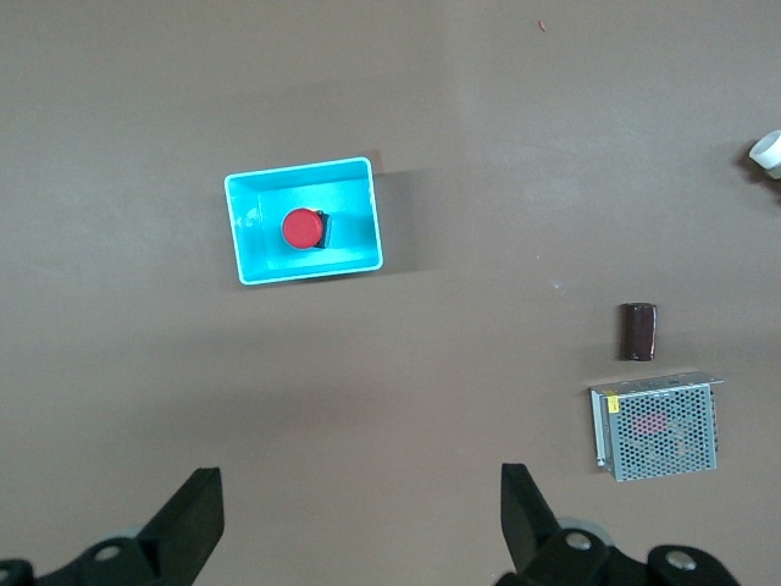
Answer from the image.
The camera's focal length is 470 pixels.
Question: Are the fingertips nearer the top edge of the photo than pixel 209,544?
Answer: Yes.

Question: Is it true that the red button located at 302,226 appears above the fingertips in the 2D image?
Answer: Yes.

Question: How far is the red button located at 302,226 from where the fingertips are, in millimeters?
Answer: 325 millimeters.

